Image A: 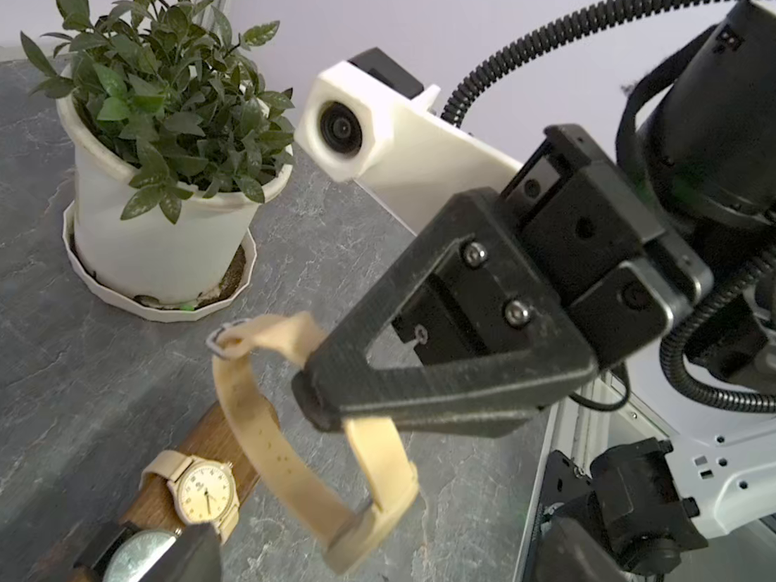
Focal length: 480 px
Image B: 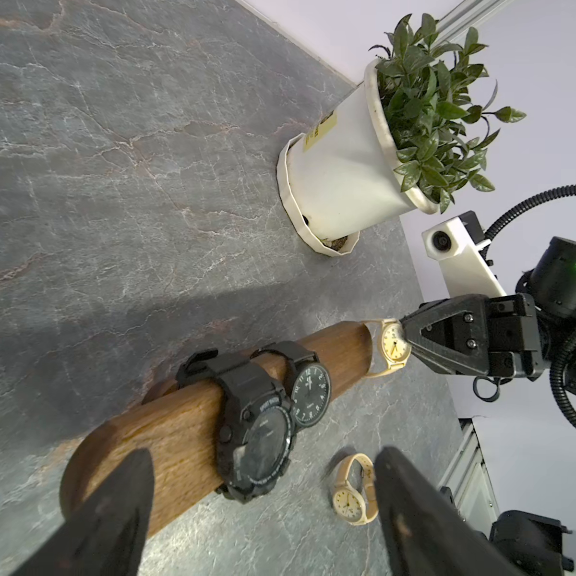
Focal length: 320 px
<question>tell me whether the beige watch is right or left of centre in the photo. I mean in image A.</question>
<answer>left</answer>
